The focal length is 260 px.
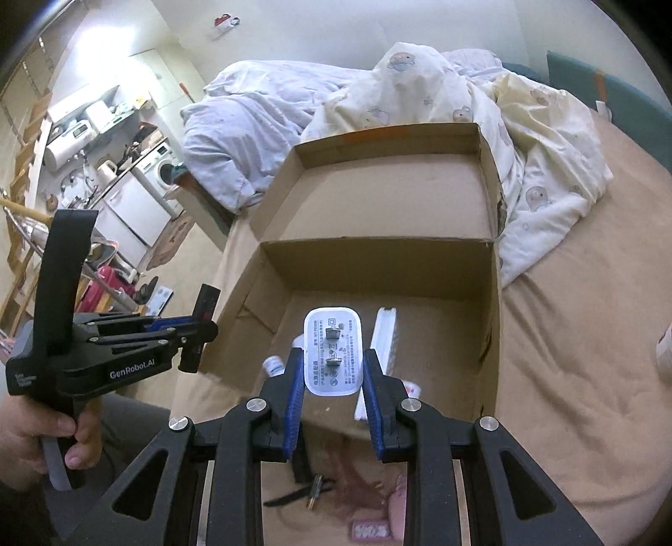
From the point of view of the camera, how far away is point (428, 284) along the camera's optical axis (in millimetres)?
286

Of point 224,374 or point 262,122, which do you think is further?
point 262,122

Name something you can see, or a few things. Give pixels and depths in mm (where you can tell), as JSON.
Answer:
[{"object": "white plug charger", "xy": [333, 350], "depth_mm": 115}, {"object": "beige bed", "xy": [588, 336]}]

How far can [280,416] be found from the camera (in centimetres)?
7.3

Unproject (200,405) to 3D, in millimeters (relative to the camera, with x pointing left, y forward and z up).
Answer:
(202, 327, -172)

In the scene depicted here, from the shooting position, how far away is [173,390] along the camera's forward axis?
1.008 metres

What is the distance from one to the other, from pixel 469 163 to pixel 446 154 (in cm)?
4.0

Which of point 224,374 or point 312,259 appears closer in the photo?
point 224,374

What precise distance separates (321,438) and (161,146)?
3260 millimetres

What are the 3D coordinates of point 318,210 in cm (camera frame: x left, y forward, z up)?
(1.9, 31.2, 10.1)

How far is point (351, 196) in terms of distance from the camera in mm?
307

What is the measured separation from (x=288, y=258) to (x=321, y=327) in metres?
0.224

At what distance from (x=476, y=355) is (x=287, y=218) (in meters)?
0.285

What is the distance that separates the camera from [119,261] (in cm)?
176.7

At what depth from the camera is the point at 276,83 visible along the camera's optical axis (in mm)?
701

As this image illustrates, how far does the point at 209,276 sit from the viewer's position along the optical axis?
140.6 cm

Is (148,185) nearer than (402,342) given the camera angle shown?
No

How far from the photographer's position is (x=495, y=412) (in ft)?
0.432
